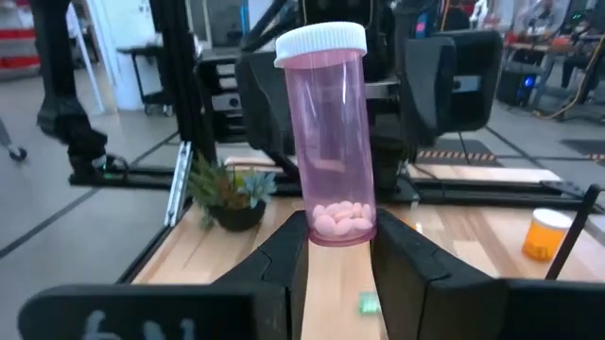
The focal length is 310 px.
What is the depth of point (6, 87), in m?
4.457
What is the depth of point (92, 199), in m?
2.203
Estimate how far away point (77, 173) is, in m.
0.616
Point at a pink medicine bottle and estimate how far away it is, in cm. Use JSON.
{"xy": [329, 132], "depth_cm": 9.0}
